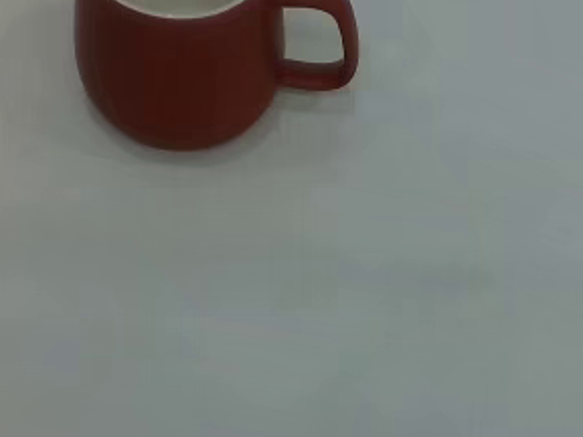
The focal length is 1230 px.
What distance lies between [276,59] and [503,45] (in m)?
0.13

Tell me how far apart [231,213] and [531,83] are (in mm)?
165

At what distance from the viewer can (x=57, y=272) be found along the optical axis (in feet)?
1.74

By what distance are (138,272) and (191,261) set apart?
23mm

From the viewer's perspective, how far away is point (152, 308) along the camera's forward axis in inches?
20.63

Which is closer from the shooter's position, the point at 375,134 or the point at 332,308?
the point at 332,308

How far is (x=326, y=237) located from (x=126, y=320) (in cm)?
9.6

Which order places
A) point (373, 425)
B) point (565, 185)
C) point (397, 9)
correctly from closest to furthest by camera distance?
point (373, 425) < point (565, 185) < point (397, 9)

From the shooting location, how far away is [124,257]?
21.14 inches

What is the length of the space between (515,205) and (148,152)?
0.17 metres

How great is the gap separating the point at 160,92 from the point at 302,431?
0.16m

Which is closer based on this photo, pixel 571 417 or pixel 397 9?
pixel 571 417

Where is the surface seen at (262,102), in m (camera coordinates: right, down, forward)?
(-0.013, -0.053, 0.562)

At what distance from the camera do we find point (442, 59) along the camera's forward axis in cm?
60.9

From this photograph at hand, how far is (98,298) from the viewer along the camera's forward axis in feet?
1.72

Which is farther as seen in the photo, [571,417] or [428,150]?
[428,150]

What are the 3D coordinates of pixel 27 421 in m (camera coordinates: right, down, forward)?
(-0.105, 0.081, 0.492)

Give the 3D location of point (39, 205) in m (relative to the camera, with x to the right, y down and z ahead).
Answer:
(-0.111, -0.006, 0.549)

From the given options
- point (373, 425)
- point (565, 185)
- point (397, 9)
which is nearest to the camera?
point (373, 425)

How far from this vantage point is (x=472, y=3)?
63.0cm

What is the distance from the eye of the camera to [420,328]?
0.53 meters

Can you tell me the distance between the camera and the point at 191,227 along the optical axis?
0.55 metres

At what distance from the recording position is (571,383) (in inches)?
20.26
